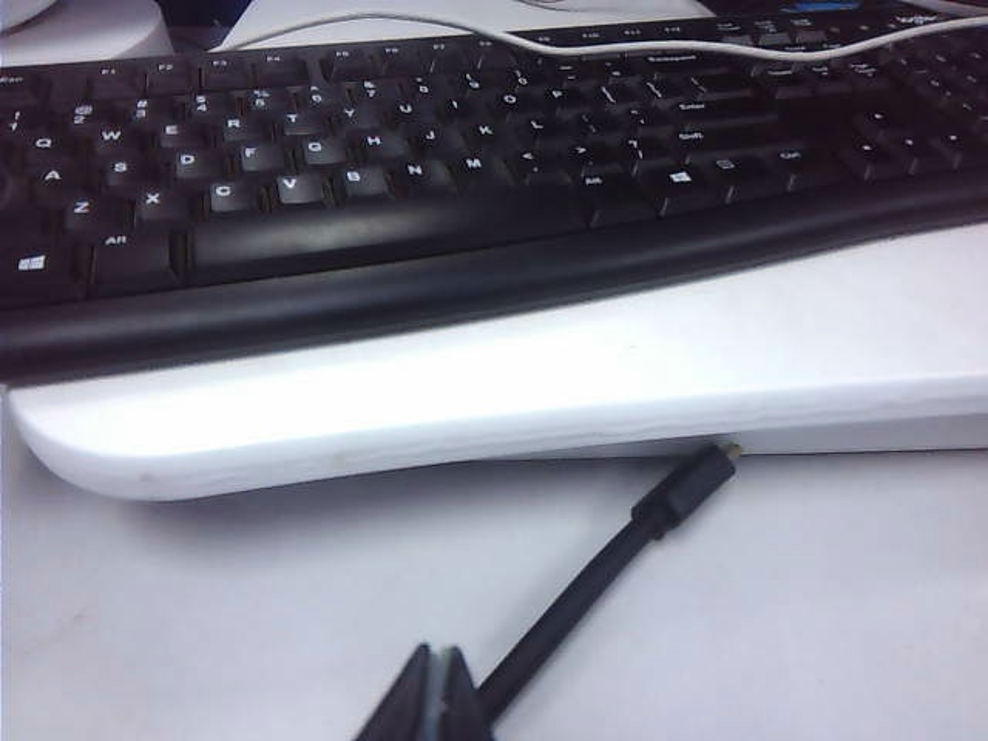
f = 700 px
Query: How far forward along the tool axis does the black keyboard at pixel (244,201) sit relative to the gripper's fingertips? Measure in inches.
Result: Still 5 in.
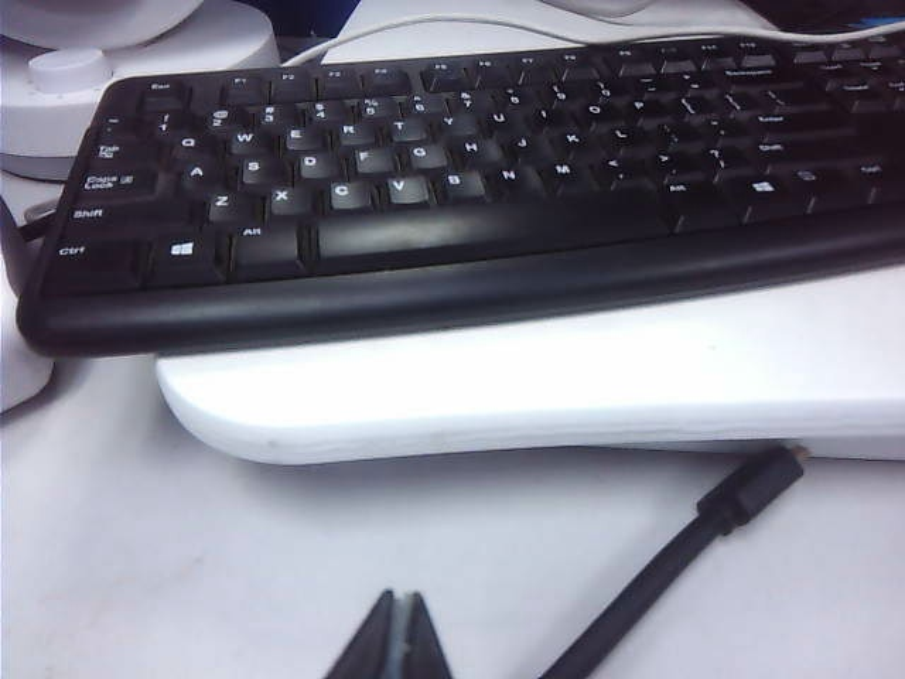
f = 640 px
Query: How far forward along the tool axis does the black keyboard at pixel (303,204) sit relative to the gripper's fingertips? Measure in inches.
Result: Still 5 in.
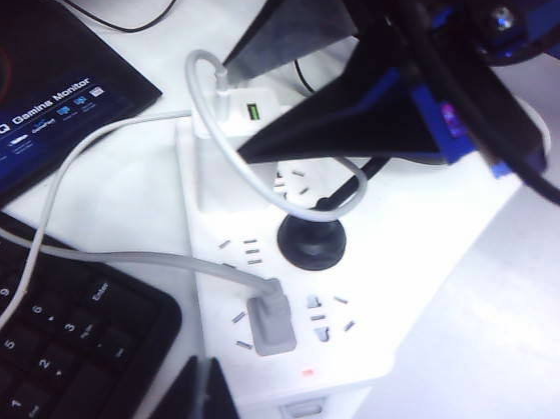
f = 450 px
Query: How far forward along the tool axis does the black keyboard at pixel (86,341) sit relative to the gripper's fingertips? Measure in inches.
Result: Still 4 in.
